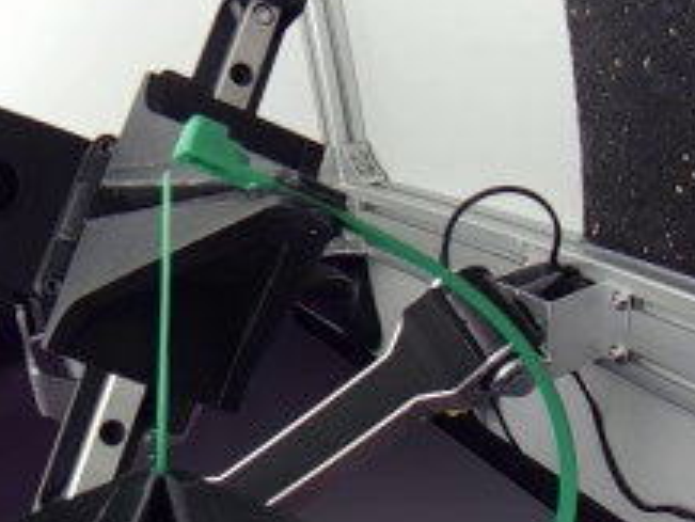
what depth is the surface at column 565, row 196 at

The surface at column 565, row 196 sits about 561 millimeters away.

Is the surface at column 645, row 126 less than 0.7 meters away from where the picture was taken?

Yes

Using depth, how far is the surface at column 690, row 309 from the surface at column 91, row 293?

Around 385 millimeters.

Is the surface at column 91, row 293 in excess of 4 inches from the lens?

Yes

